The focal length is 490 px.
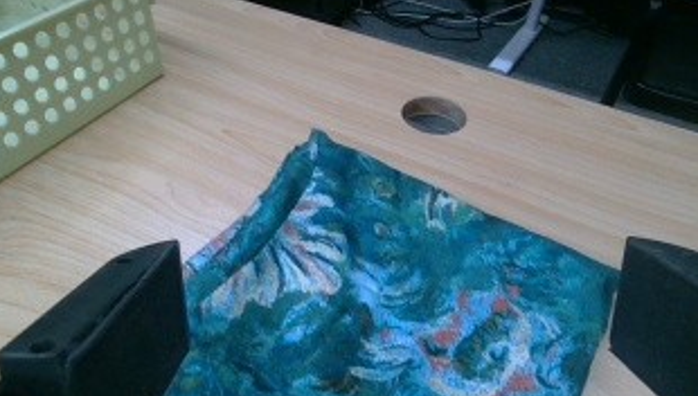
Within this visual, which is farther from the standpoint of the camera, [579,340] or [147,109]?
[147,109]

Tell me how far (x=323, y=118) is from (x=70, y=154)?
0.176 meters

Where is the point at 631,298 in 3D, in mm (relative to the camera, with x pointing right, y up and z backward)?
(51, -18, -87)

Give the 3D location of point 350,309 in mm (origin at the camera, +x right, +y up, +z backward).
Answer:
(1, -53, -229)

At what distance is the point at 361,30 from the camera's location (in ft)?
6.037

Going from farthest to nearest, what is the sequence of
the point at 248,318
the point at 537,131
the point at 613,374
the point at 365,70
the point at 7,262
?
the point at 365,70 → the point at 537,131 → the point at 7,262 → the point at 613,374 → the point at 248,318

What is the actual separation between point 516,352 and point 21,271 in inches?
10.21

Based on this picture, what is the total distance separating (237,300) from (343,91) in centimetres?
23.3

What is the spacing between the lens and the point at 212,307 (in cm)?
20.1

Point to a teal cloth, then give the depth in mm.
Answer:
[381,327], 229 mm

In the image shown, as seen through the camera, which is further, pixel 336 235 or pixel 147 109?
pixel 147 109

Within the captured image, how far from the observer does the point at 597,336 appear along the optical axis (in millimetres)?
219

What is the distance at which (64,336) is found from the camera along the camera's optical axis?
6.0 centimetres

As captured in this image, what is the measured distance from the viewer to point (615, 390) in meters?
0.226

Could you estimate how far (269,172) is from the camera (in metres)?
0.327

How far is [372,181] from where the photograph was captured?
0.286 meters

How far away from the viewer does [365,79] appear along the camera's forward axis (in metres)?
0.411

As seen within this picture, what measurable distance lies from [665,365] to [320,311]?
0.157 meters
